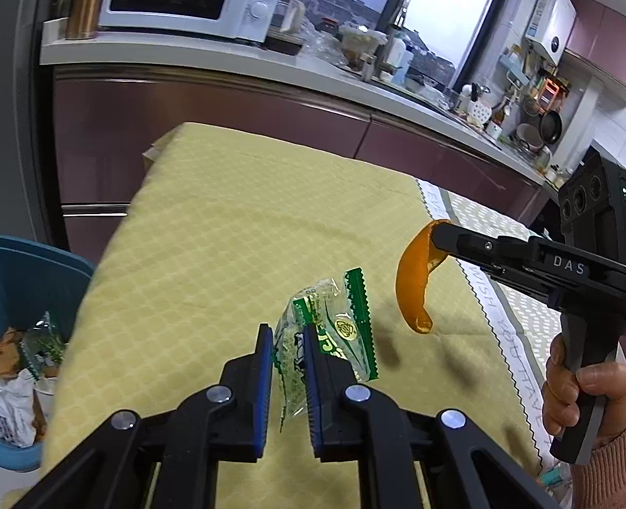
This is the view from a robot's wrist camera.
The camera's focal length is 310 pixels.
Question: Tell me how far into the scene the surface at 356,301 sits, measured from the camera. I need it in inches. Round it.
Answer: 6

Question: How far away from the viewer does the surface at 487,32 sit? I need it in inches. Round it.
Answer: 55

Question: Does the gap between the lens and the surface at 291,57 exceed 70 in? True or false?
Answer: False

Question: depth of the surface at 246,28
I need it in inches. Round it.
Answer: 25

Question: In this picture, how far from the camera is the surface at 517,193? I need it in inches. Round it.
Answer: 56

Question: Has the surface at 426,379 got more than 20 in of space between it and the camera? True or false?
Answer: False

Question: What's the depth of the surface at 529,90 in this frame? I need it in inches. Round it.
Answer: 64

